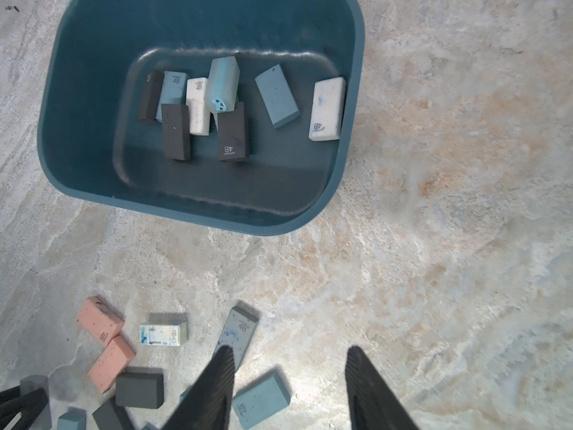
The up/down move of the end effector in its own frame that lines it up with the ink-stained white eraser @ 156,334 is 10.4 cm down.
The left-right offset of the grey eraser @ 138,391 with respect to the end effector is 13.9 cm left.
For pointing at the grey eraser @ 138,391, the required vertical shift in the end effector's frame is down.
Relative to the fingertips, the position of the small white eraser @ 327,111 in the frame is higher.
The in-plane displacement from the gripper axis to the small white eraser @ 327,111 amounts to 2.6 cm right and 6.4 cm up.
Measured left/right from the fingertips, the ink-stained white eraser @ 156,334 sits 12.2 cm left.
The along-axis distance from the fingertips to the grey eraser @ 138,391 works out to 7.8 cm.
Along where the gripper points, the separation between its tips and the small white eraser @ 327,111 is 15.6 cm.
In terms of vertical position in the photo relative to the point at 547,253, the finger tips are further down.
